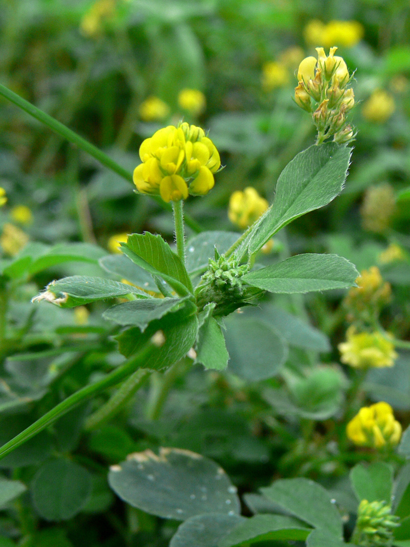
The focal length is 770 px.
Depth reading at the small yellow floret located at (367,350)? 8.1 cm
What distance separates the green stem located at (179,228) from the camera? 5.7 cm
Along the viewing direction, how far away is the green leaflet located at (300,191)? 5.9 cm
what is distance between the green stem located at (179,228) and the broad green leaf located at (174,484) 2.4 cm
So how far is the yellow flower bud cluster located at (326,95) from the round yellow flowerhead located at (176,163)? 1.2 cm
What is the depth value of the yellow flower bud cluster located at (326,95)? 5.7 cm
distance from camera to the broad green leaf located at (174,484)? 6.7 cm
